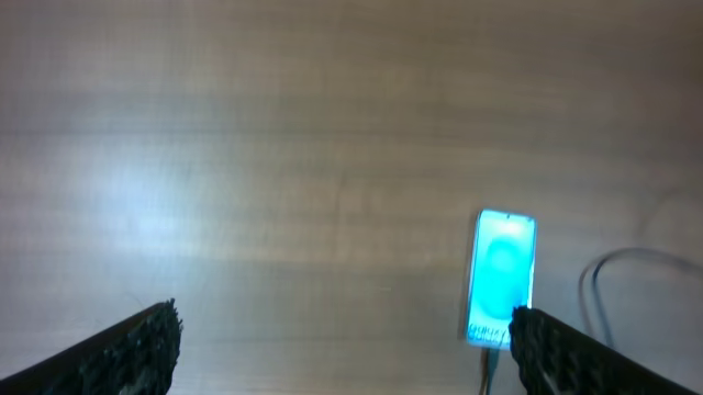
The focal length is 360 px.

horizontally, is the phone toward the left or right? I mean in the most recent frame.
Right
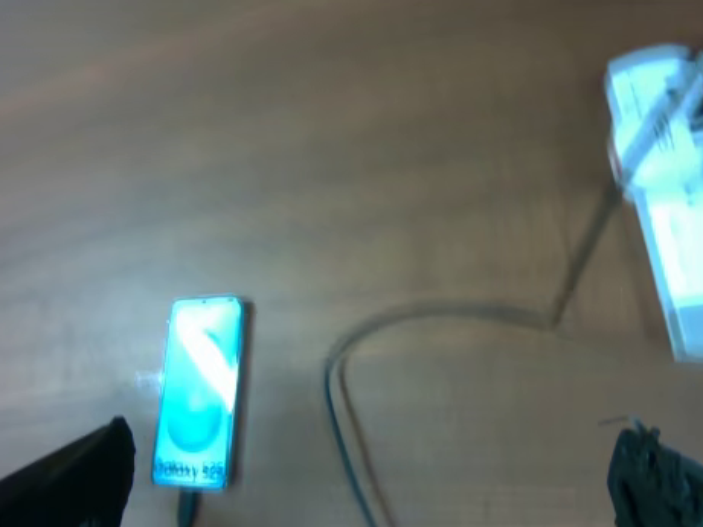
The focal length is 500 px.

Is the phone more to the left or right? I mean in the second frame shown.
Left
